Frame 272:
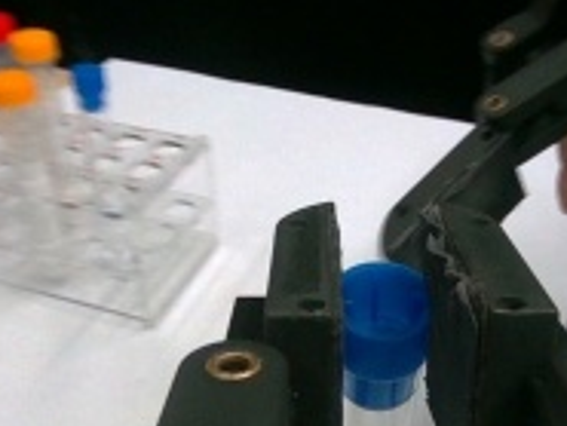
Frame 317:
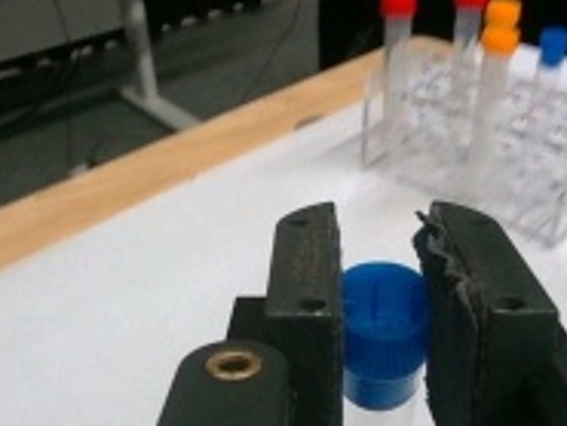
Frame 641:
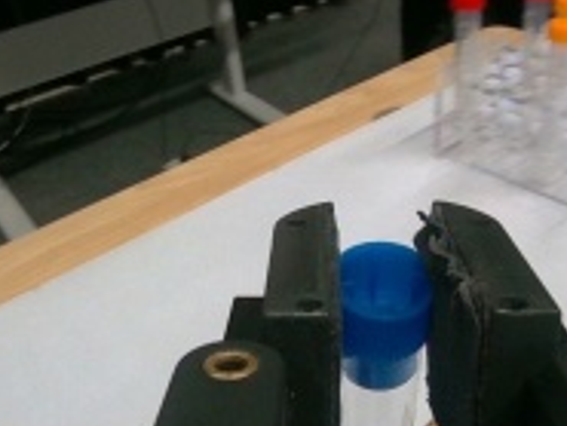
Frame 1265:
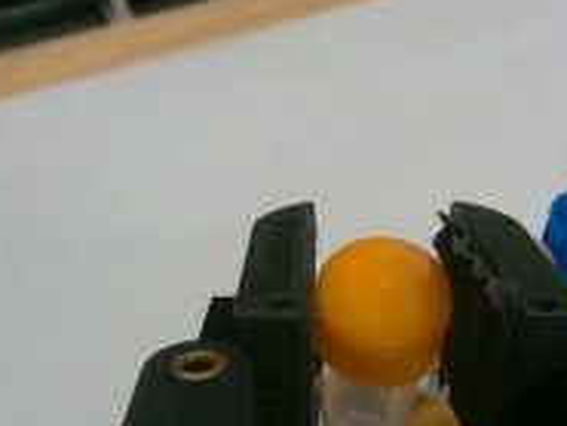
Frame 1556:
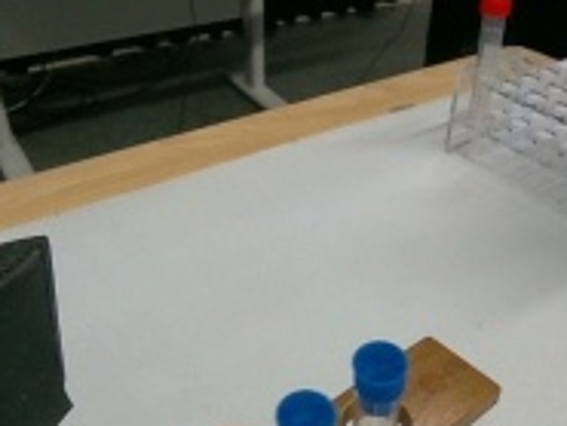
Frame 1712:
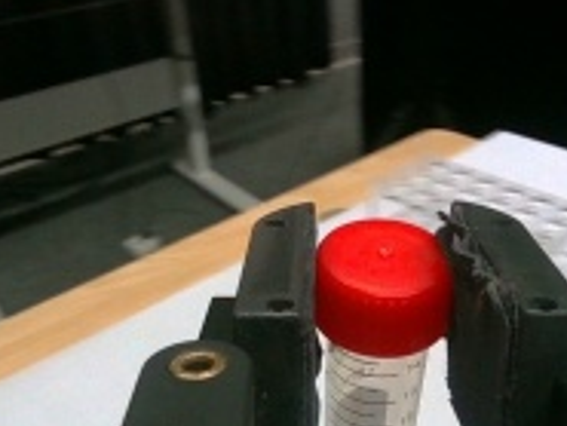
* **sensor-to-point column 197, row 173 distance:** 2087 mm
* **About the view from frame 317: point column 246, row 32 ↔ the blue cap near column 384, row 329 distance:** 2553 mm
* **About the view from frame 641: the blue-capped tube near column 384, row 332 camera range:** 90 mm
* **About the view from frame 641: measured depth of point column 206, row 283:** 428 mm
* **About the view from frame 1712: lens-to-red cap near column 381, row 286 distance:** 88 mm
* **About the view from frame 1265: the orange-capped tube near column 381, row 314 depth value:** 86 mm
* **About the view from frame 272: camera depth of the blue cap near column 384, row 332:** 88 mm
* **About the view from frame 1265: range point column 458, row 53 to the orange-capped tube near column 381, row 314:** 359 mm
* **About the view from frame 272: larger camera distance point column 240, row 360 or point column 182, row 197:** point column 182, row 197
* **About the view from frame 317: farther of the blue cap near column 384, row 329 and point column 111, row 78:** point column 111, row 78
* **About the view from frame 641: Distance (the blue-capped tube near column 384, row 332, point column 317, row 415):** 18 mm
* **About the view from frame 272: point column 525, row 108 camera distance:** 160 mm
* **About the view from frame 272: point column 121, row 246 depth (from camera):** 325 mm
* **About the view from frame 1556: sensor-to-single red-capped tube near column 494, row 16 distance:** 485 mm
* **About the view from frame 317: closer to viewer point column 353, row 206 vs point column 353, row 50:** point column 353, row 206
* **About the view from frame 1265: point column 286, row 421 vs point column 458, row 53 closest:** point column 286, row 421
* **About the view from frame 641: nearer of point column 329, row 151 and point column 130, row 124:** point column 329, row 151
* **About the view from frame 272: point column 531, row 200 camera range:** 435 mm
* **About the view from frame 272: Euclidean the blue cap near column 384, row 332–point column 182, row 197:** 307 mm
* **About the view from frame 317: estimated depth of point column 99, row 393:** 331 mm
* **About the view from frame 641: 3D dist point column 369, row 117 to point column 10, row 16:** 1605 mm
